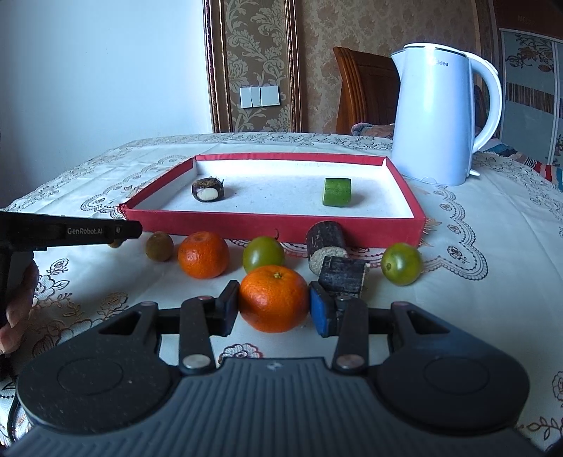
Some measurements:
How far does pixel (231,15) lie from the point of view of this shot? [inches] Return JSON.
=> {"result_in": 32.6}
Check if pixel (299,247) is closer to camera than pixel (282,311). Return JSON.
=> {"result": false}
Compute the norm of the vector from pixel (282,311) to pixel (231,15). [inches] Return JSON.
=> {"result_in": 45.7}
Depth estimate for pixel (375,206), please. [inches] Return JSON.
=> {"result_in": 11.8}
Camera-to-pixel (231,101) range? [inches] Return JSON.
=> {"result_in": 39.7}
